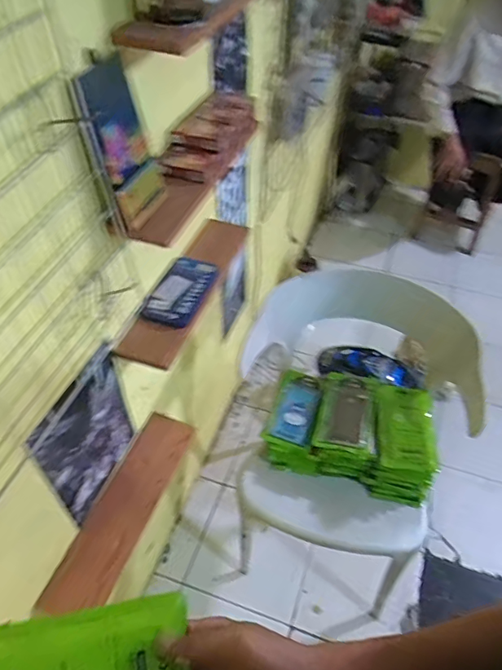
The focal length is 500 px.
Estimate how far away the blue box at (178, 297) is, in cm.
90.5
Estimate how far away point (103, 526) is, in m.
0.908
